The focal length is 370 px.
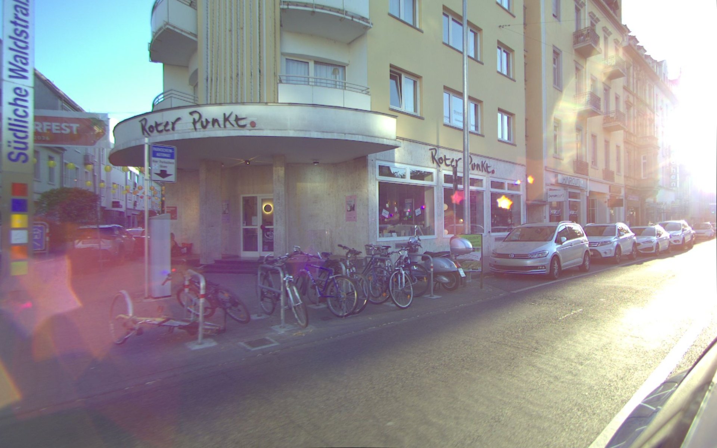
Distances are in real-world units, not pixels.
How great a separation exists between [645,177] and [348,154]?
34838mm

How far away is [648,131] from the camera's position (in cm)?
3547

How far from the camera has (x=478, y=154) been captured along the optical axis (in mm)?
16196

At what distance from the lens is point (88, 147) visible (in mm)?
16285

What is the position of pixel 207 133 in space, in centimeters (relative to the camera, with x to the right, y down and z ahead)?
(-368, -208, 932)

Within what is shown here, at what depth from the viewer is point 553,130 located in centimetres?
2142

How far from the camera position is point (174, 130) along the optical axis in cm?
969

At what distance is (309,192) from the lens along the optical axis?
43.1 feet

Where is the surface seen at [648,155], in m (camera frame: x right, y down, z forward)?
(28.10, -5.93, 35.37)

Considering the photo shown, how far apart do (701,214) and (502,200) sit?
59698 millimetres

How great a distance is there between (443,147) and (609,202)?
2078 cm

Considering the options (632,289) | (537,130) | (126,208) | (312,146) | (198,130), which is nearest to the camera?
(632,289)

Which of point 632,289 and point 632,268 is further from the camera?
point 632,268

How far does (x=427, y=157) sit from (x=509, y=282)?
5.76 meters

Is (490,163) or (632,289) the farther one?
(490,163)

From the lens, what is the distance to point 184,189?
560 inches

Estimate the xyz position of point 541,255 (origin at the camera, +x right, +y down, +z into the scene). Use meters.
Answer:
(5.50, 1.02, 10.84)

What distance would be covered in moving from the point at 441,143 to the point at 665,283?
8.11 metres

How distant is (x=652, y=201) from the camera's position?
115 feet

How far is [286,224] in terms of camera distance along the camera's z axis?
514 inches

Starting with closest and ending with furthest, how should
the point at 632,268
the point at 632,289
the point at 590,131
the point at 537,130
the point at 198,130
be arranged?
1. the point at 632,289
2. the point at 198,130
3. the point at 632,268
4. the point at 537,130
5. the point at 590,131

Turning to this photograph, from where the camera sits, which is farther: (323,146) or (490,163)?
(490,163)

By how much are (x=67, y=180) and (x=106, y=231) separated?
26321mm
